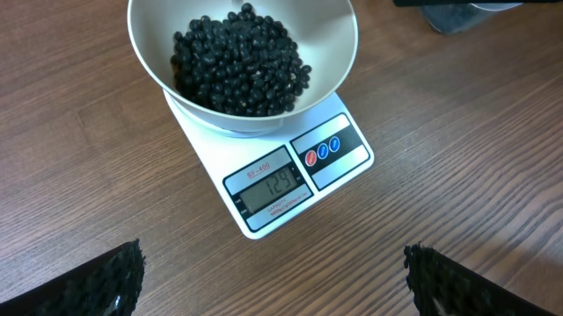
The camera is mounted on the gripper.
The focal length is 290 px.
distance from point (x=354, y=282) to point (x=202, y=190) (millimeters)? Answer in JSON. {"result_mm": 168}
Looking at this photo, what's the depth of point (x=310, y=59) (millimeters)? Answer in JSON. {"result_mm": 275}
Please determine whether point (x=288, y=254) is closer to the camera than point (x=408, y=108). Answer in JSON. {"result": true}
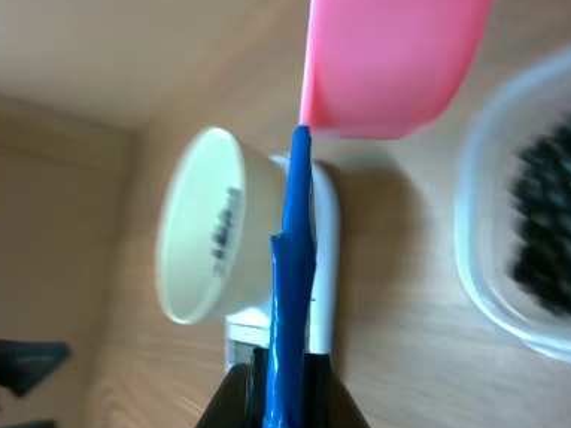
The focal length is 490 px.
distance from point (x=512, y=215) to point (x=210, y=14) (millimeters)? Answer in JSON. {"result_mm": 583}
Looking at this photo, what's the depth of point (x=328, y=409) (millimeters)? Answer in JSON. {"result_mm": 72}
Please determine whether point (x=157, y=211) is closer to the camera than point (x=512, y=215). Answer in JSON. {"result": false}
